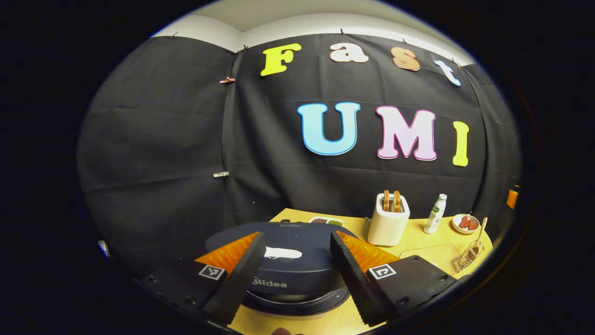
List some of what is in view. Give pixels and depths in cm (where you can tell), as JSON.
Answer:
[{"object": "rice cooker", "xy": [283, 265]}, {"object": "wooden spoon", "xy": [480, 232]}, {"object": "small white bottle", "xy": [435, 214]}, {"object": "wire chopstick holder", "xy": [468, 255]}, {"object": "counter", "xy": [418, 242]}, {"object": "white toaster", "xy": [388, 225], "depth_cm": 40.0}]

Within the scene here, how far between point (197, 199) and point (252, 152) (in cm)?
47.4

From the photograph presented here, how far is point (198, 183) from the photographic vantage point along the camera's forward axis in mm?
713

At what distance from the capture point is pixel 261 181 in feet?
2.939

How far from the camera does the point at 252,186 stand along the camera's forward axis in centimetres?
91.1

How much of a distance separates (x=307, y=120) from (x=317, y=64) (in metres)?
0.421

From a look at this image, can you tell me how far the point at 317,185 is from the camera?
2.594 feet

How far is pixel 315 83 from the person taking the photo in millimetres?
693

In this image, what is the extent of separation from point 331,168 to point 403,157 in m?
0.395

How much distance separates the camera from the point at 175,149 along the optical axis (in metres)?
0.575

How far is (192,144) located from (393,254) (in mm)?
1102

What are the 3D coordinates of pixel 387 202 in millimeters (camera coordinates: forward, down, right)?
(441, 132, 312)

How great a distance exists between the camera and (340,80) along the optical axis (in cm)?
65.0

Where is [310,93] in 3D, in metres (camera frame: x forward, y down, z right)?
(0.716, -0.472, 0.066)

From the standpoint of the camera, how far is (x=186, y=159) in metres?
0.642

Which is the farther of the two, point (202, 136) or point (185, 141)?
point (202, 136)

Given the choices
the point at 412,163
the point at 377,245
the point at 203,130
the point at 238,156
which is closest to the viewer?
the point at 377,245

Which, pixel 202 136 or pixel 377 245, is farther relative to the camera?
pixel 202 136
